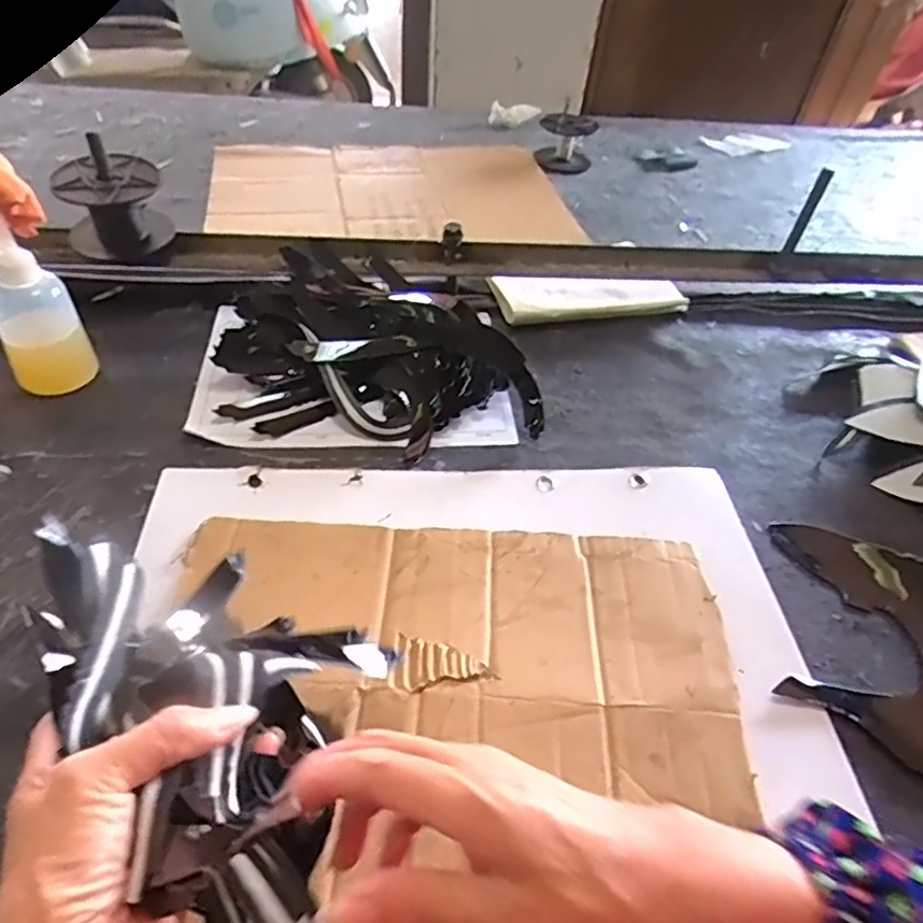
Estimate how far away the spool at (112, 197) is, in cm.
60.6
